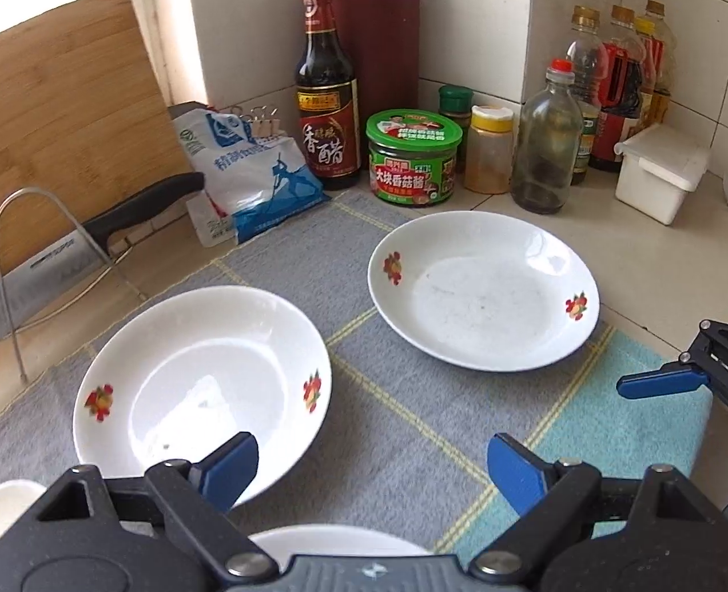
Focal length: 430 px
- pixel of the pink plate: No pink plate in view.
- d(the point at <395, 305>, the back plate located at <484, 297>): 3.0 in.
